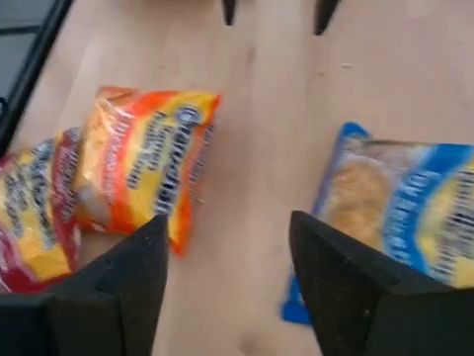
**side-to-side offset of the orange packet at (144, 162) from fingertips
[1] 4.8 cm right
[2] 4.8 cm left**
2

**Please say if the blue packet at (434, 218) is on the left or right of the tool.
[1] left
[2] right**
2

**How far should I advance the hand so its fingertips are level with the blue packet at (434, 218)?
[1] 6.3 cm
[2] 4.4 cm
[3] 12.7 cm
[4] 8.9 cm**
1

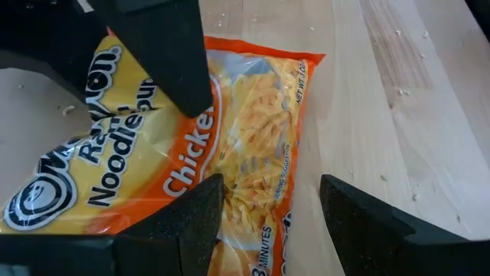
**side-to-side offset of the packet at (253, 131) from fingertips**
0.7 cm left

**How far should I advance the hand so its fingertips are level with the packet at (253, 131)?**
1.8 cm

